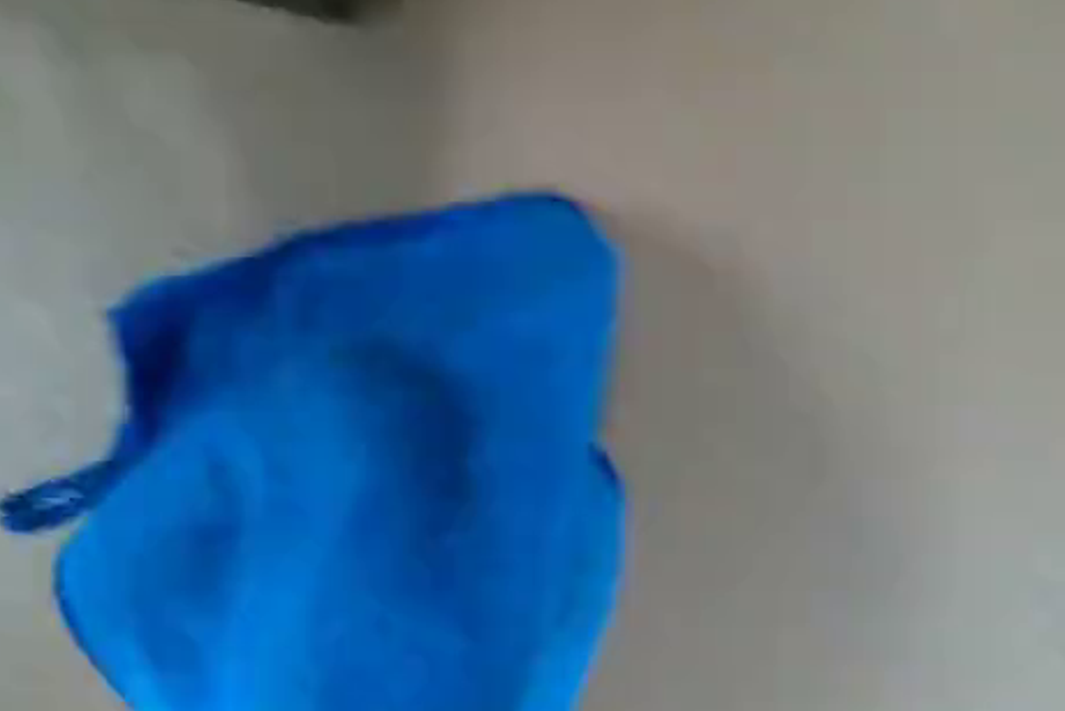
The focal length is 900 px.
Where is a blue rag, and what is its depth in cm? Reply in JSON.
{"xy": [334, 570], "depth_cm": 16.5}
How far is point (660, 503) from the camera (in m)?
0.19
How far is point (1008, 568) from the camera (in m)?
0.17
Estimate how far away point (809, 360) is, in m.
0.17
